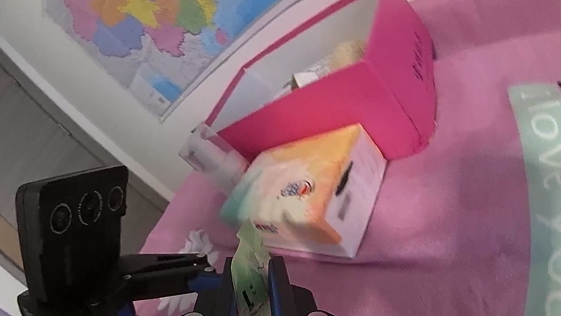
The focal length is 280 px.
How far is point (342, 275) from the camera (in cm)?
18.1
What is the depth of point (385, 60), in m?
0.160
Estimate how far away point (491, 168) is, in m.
0.130
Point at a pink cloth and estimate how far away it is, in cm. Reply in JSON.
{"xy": [440, 268], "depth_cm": 12.9}
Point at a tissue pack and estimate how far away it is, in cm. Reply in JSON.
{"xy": [308, 194], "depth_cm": 17.6}
